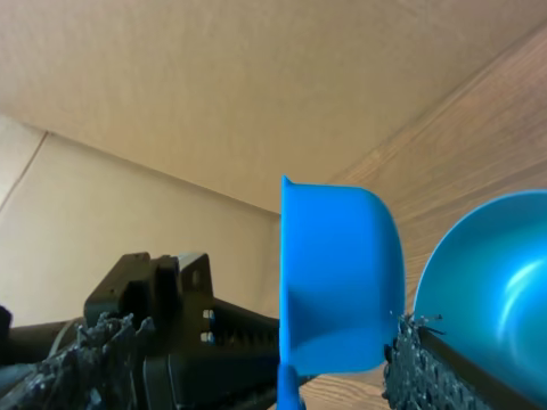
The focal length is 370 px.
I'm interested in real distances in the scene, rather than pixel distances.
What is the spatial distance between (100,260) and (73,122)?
29.1 centimetres

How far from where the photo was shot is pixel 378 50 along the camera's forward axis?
46.0 centimetres

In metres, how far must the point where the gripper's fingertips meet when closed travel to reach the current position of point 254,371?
0.065

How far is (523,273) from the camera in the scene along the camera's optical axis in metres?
0.276

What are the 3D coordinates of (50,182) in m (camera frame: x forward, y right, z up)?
(0.763, -0.468, 0.047)

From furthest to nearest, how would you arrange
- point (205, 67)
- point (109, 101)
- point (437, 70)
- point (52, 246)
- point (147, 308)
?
point (52, 246) > point (109, 101) > point (205, 67) > point (437, 70) > point (147, 308)

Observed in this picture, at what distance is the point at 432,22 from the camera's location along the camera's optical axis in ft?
1.353

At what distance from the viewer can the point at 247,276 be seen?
93.4cm

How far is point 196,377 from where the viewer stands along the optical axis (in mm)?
137

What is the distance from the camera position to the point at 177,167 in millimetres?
844

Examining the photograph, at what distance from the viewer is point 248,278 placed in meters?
0.935

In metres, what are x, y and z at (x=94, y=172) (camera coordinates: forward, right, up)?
(0.808, -0.397, 0.072)

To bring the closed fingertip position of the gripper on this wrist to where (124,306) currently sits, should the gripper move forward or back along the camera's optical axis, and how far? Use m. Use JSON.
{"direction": "forward", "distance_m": 0.042}

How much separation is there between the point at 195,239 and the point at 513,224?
721mm

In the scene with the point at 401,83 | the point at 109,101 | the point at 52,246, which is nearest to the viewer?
the point at 401,83

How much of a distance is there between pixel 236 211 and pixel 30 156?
47.2 centimetres

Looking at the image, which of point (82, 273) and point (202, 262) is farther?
point (82, 273)

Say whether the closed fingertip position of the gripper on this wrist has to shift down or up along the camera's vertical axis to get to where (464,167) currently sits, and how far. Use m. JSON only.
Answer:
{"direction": "up", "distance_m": 0.077}

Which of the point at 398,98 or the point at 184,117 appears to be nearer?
the point at 398,98

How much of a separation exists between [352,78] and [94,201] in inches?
23.54

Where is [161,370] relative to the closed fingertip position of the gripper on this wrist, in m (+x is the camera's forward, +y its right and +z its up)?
(0.038, -0.039, -0.026)

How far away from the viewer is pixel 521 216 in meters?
0.249

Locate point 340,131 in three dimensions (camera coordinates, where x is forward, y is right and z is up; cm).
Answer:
(61.7, 11.1, 12.2)

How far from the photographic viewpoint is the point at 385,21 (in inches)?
16.59

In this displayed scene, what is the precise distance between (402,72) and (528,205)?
0.989ft

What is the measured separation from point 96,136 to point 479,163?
0.718 metres
